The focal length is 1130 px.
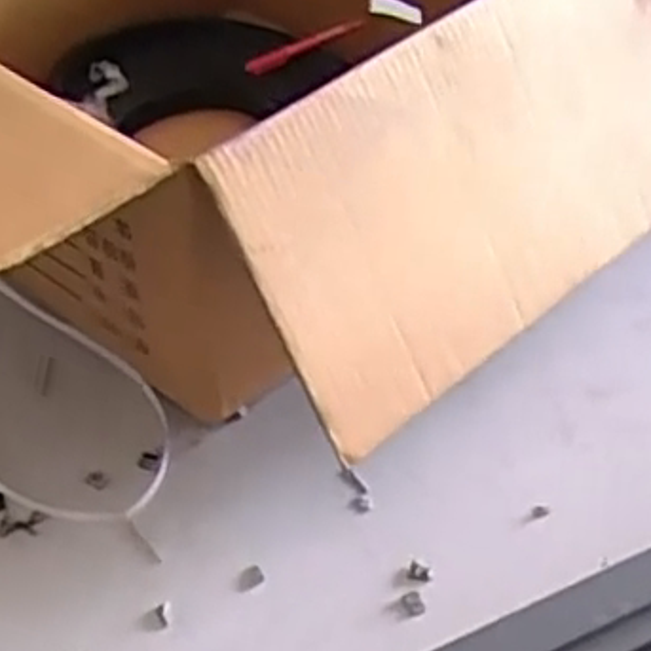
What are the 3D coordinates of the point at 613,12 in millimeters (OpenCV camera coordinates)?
(225, -245, 942)

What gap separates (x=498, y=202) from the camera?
90.8cm

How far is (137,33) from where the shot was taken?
1.243m

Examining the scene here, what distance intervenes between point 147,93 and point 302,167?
1.670 feet

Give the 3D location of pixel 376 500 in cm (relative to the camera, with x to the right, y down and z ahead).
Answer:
(3.9, 13.4, 86.5)

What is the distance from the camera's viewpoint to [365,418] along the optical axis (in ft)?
2.620

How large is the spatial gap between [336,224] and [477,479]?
0.234m

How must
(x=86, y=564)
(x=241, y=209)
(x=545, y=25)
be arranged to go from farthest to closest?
(x=545, y=25) → (x=86, y=564) → (x=241, y=209)

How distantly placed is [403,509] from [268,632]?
0.145m

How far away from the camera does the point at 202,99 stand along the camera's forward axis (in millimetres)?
1238

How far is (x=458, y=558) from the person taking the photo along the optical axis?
828mm

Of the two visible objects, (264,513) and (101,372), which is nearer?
(264,513)

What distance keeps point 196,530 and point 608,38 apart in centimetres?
50.8

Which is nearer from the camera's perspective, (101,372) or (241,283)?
(241,283)

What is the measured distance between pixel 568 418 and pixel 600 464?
51mm

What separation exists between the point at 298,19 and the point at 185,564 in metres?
0.694

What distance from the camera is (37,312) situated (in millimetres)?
1004

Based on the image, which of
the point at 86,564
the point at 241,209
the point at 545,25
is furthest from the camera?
the point at 545,25

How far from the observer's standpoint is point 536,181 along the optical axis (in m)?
0.933

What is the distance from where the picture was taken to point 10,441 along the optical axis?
0.898m

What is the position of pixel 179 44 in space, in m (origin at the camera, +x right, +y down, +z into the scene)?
(-0.163, -0.309, 1.263)

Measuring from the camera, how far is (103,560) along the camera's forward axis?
82.1 centimetres

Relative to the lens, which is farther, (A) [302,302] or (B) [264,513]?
(B) [264,513]
